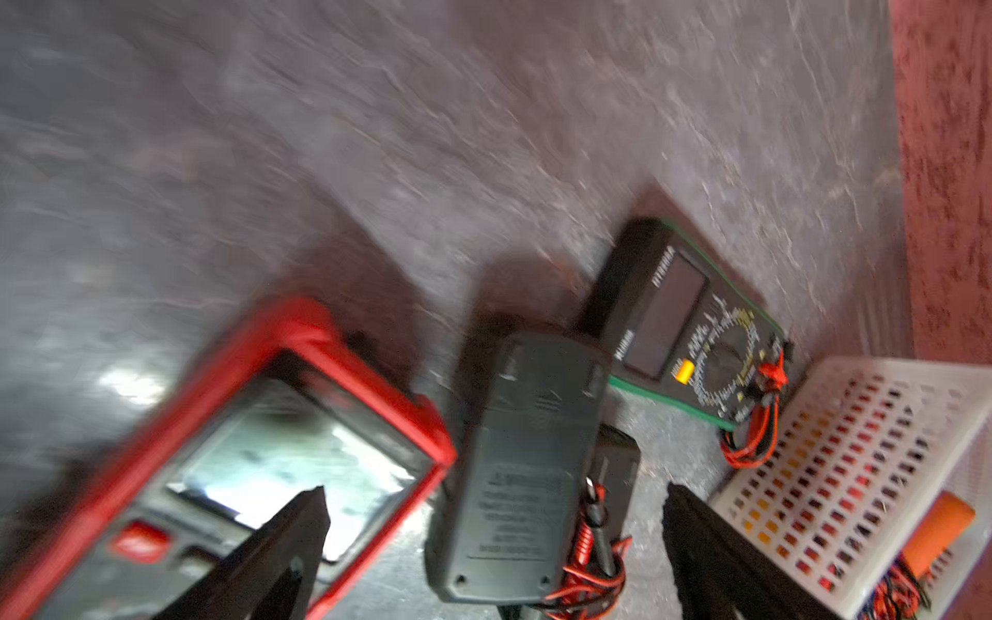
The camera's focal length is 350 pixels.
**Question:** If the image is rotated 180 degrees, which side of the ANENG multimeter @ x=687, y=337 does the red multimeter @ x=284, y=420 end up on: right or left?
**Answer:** Right

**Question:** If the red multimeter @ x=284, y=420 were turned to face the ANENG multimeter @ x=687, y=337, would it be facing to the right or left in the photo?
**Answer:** Right

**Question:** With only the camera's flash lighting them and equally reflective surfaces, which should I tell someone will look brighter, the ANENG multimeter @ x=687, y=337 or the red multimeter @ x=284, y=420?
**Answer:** The red multimeter

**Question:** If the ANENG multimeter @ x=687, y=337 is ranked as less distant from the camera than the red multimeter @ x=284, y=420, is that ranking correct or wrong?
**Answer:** Wrong

